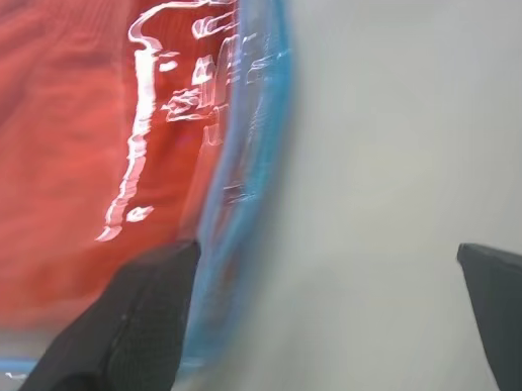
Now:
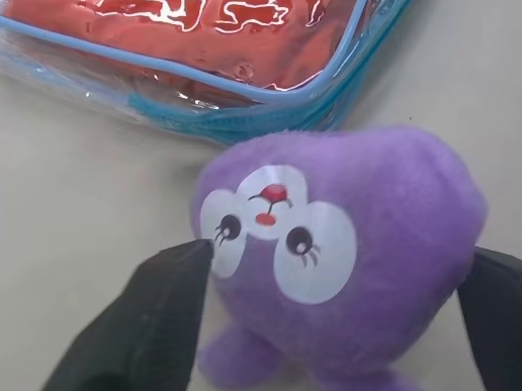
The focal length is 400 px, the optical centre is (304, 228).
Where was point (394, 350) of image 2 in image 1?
out of view
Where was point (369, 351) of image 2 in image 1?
out of view
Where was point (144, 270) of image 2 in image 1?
on the gripper
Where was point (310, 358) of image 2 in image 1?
out of view
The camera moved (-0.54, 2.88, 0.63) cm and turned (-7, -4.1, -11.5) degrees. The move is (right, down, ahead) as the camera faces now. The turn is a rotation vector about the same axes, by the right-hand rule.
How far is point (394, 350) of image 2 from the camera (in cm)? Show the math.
Same point in image 1: out of view, so can't triangulate
Depth ≈ 9.9 cm
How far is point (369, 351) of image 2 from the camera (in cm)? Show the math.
Same point in image 1: out of view, so can't triangulate
Depth ≈ 10.0 cm
